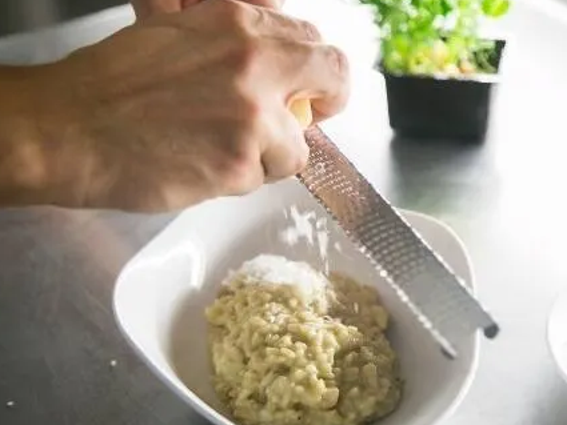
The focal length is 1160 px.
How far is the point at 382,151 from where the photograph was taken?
3.14 feet

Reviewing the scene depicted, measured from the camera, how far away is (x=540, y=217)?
88 cm

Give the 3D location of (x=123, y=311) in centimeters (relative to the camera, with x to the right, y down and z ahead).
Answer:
(-10, 6, 72)

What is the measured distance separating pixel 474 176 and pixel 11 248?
1.20ft

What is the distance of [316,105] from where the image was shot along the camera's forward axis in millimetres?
707

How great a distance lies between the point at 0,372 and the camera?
0.78m

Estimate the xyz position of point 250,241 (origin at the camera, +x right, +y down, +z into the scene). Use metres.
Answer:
(-0.02, 0.02, 0.83)

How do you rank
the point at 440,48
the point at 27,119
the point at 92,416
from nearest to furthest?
the point at 27,119 < the point at 92,416 < the point at 440,48

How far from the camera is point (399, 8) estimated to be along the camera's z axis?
0.89 meters

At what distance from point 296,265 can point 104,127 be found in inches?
7.7

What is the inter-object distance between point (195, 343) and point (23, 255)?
7.5 inches

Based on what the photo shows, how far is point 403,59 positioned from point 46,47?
386 millimetres

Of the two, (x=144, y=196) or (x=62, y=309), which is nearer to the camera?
(x=144, y=196)

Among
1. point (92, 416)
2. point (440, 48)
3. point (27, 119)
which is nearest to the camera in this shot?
point (27, 119)

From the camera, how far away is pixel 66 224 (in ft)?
2.97

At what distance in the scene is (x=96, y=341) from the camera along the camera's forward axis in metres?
0.80

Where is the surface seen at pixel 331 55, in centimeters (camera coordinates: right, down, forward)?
(3, -9, 68)

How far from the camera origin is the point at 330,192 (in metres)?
0.71

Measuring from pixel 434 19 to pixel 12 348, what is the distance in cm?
40

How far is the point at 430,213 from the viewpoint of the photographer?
0.89 m

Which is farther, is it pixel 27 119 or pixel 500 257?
pixel 500 257

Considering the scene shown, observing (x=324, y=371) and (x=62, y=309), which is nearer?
(x=324, y=371)

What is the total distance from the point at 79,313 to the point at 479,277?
284 millimetres
